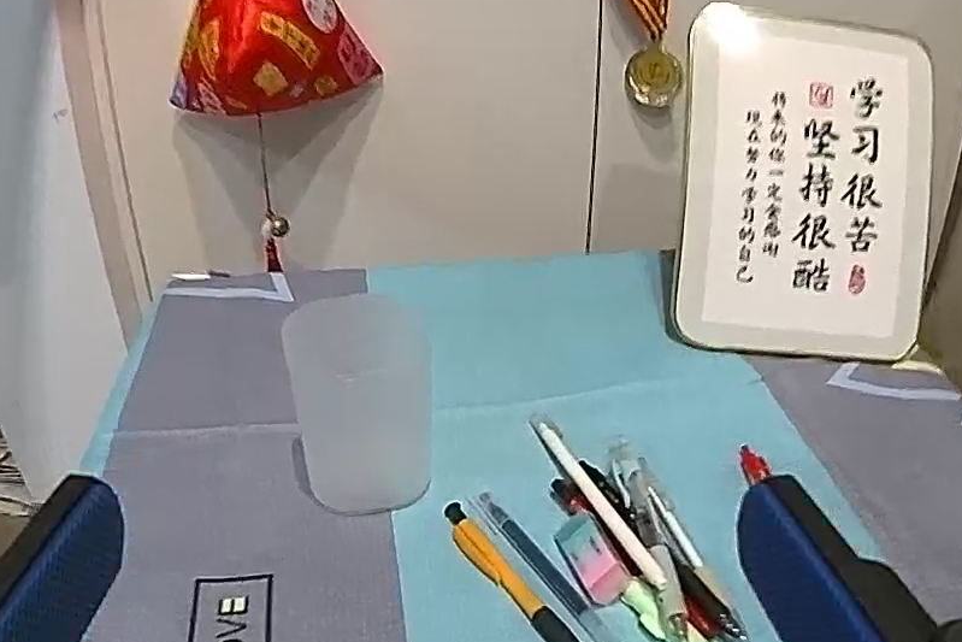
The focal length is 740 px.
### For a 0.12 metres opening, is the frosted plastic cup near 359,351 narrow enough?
Yes.

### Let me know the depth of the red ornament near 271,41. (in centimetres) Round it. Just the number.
58

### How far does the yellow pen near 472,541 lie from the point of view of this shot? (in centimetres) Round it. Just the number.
35

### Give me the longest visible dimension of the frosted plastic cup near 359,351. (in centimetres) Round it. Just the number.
11

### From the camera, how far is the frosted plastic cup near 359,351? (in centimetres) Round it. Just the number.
37

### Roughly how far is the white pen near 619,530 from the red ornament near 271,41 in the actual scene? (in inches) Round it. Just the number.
18

